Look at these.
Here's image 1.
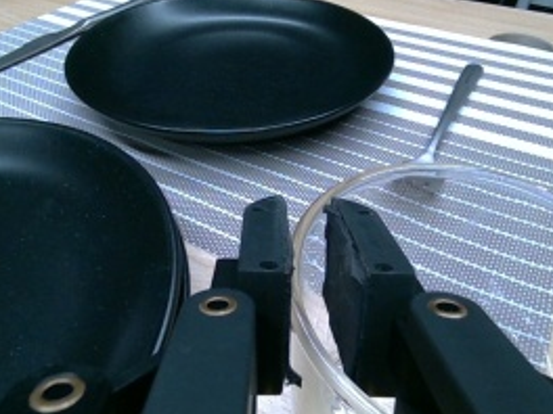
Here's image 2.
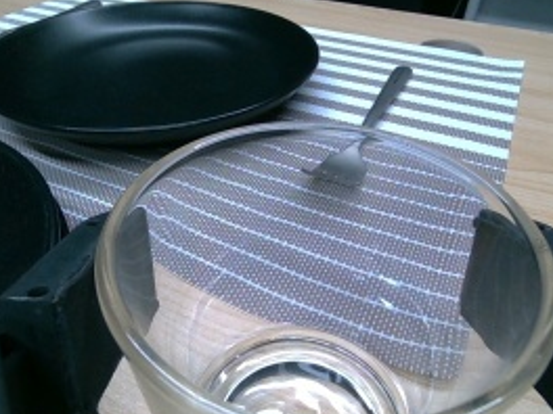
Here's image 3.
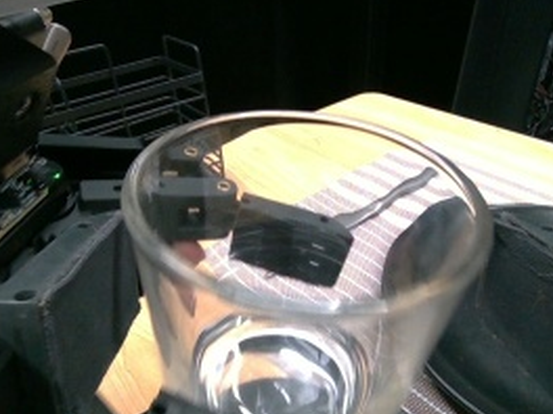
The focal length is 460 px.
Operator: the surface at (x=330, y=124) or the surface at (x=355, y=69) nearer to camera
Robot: the surface at (x=330, y=124)
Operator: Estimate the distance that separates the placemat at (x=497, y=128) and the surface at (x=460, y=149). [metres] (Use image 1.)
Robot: approx. 0.036m
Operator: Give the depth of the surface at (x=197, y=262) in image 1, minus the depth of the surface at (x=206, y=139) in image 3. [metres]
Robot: 0.095m
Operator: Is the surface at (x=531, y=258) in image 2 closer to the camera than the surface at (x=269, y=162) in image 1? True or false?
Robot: true
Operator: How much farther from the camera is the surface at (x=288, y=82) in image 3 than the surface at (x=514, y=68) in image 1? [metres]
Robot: 0.994m
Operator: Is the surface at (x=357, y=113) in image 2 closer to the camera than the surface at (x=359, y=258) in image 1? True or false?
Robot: false
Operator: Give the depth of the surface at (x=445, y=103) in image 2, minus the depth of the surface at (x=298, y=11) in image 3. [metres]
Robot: -0.957m
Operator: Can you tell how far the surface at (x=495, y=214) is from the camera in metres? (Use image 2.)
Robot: approx. 0.090m
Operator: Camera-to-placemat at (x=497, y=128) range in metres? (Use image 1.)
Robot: approx. 0.278m
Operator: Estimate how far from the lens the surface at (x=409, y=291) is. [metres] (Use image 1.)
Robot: approx. 0.077m
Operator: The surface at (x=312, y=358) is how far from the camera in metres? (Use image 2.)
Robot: approx. 0.129m
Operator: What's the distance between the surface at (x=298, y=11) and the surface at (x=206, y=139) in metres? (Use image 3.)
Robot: approx. 1.263m
